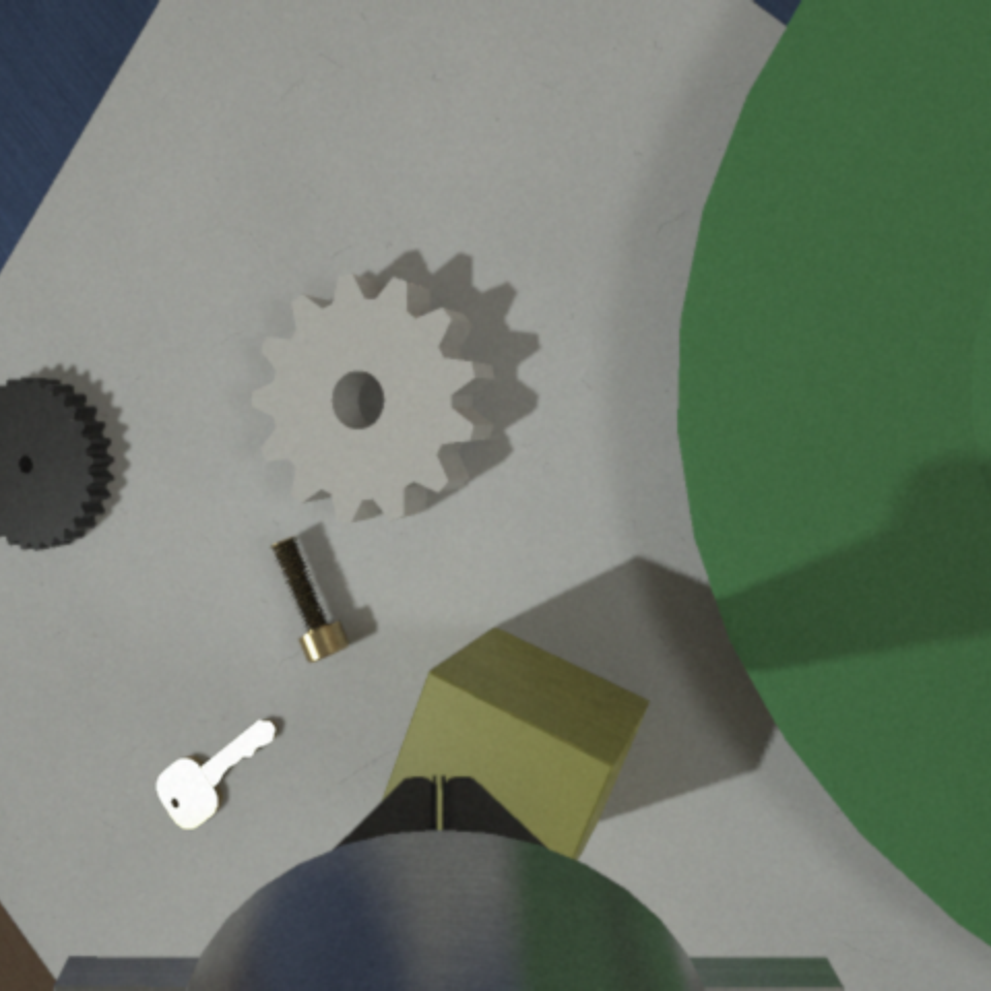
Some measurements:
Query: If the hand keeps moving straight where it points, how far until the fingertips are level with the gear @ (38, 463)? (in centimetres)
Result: 12.3
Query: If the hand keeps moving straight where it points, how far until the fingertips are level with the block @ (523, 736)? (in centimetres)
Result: 2.1
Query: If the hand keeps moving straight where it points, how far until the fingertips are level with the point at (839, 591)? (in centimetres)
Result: 3.3
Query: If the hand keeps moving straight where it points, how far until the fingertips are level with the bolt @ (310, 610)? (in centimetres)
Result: 8.3
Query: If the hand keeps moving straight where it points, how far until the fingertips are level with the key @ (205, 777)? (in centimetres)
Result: 9.2
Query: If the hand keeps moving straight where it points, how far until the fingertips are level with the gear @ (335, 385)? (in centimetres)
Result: 8.2
